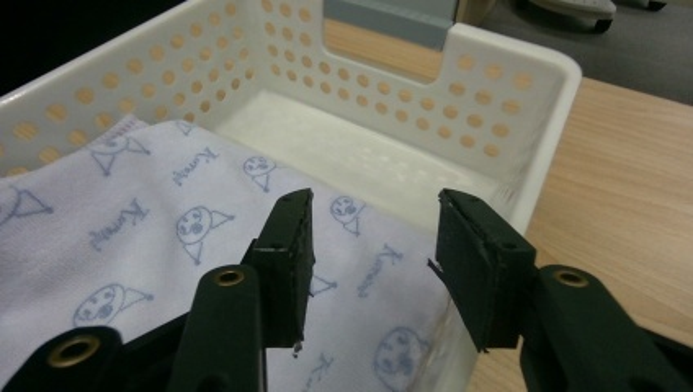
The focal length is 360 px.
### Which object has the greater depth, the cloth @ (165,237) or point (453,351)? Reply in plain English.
The cloth @ (165,237).

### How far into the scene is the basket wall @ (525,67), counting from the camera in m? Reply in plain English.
0.169 metres, roughly.

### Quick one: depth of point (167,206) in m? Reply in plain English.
Point (167,206) sits about 0.172 metres away.

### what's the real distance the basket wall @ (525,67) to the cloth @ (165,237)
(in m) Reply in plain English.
They're about 0.187 metres apart.

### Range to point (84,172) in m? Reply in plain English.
Looks like 0.162 metres.

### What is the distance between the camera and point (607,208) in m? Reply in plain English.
0.210 metres from the camera.

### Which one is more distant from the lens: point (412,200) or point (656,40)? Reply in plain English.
Point (656,40) sits farther back.

